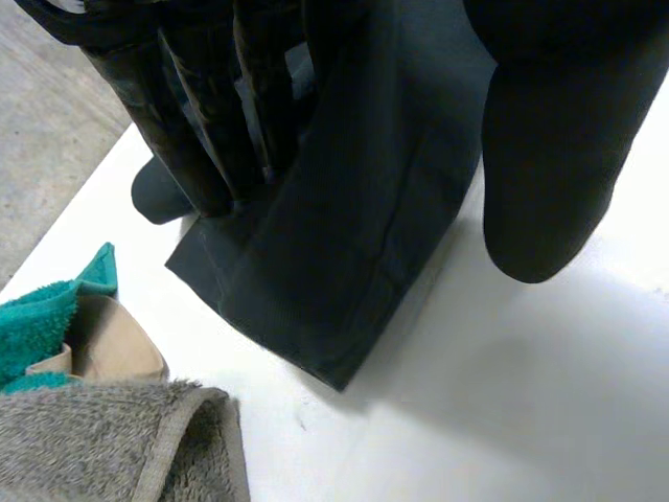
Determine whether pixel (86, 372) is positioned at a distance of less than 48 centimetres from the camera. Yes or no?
yes
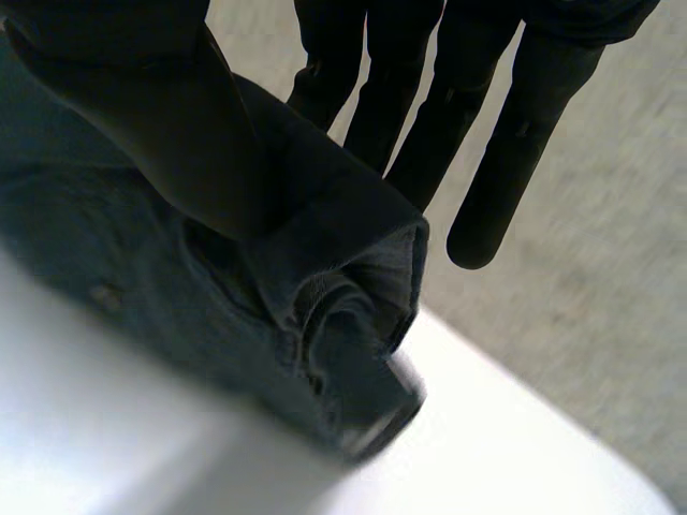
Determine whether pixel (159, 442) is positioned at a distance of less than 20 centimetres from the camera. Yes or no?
no
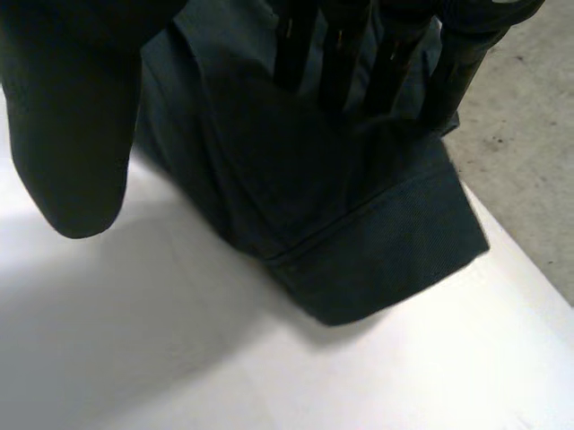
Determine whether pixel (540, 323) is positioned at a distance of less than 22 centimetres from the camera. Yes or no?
no
